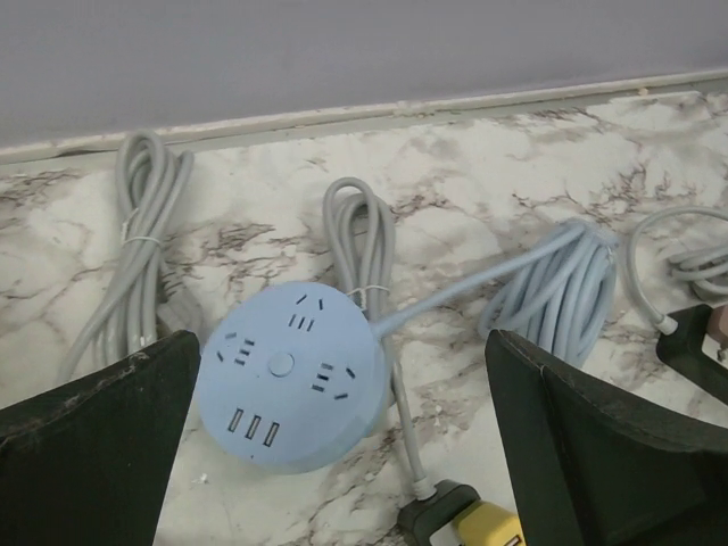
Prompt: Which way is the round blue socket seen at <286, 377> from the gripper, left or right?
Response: The answer is left.

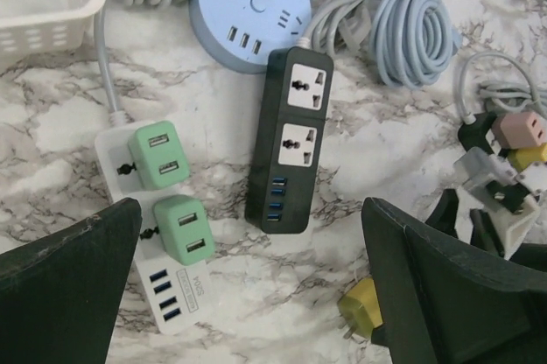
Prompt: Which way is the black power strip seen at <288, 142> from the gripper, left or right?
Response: The answer is right.

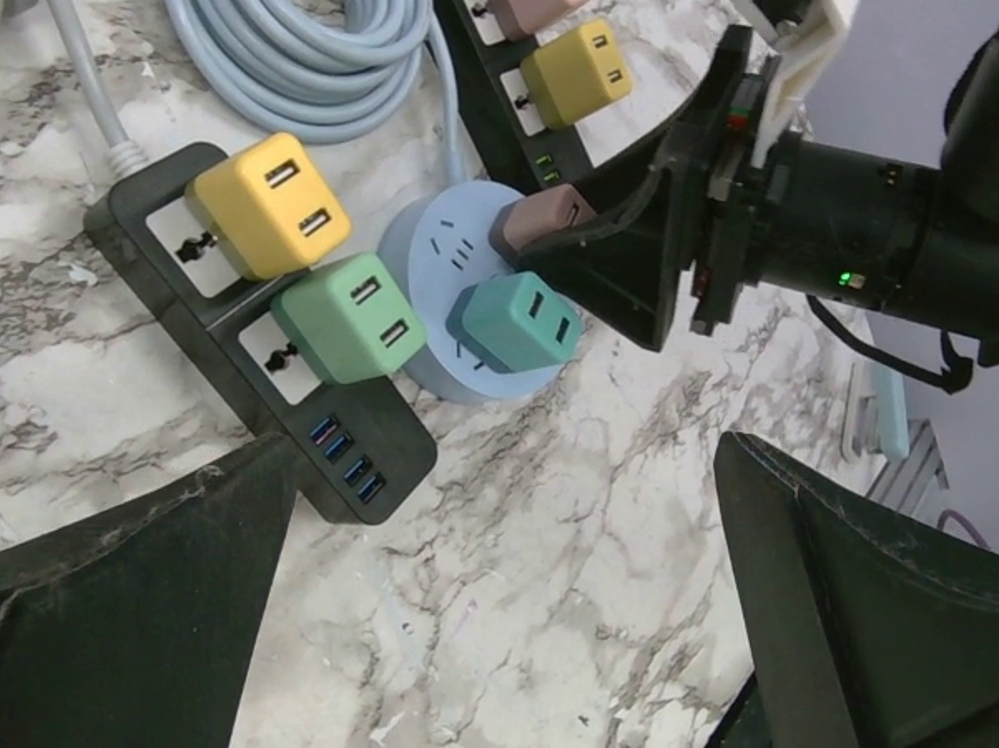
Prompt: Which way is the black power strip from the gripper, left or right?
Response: The answer is left.

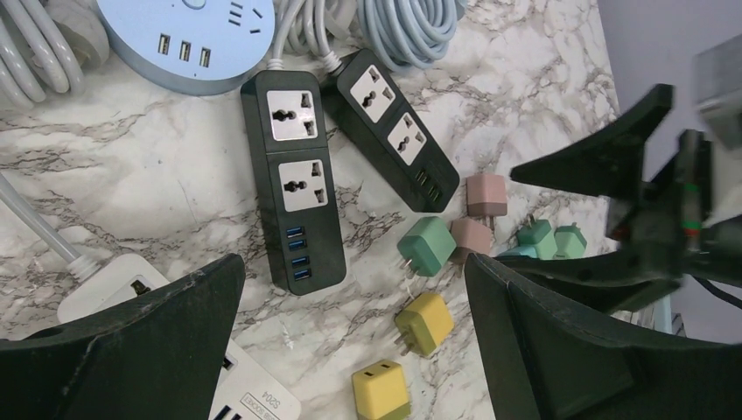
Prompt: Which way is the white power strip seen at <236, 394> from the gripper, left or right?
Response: The answer is left.

